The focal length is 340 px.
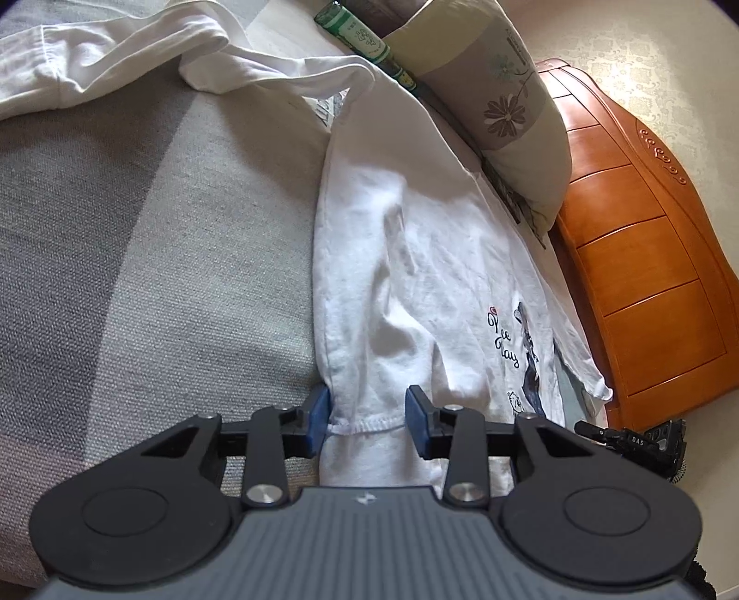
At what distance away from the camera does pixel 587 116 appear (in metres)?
1.116

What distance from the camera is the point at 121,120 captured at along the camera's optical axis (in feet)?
0.401

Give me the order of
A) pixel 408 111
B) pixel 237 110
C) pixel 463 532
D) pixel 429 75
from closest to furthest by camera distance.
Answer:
pixel 463 532
pixel 237 110
pixel 408 111
pixel 429 75

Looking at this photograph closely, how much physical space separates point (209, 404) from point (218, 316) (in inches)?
1.48

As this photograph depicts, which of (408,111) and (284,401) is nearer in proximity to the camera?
(284,401)

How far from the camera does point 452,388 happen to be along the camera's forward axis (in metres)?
0.212

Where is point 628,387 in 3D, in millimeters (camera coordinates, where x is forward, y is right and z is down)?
(782, 781, 224)

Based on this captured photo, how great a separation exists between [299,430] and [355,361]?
0.068 meters

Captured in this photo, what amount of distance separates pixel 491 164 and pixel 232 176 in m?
0.711

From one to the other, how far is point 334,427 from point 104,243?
12.6 cm

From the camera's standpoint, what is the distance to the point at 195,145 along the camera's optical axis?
155 millimetres

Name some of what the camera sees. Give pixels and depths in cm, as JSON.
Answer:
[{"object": "white long-sleeved shirt", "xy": [439, 258], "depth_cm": 31.2}, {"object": "flowered pillow", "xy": [499, 93], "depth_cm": 56.7}, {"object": "bedcover", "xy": [161, 230], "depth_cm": 12.9}, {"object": "bunched sleeve cuff", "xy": [364, 426], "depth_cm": 15.3}, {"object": "wooden headboard", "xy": [647, 258], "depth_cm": 83.9}, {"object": "green bottle", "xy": [364, 41], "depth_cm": 42.3}]

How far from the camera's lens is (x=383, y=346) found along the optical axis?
177 millimetres

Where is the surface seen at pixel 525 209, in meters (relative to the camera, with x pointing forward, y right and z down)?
(0.814, 0.424, -0.271)

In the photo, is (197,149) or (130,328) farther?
(197,149)

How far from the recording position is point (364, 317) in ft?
0.572

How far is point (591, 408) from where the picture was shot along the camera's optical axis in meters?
0.595

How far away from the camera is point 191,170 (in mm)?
149
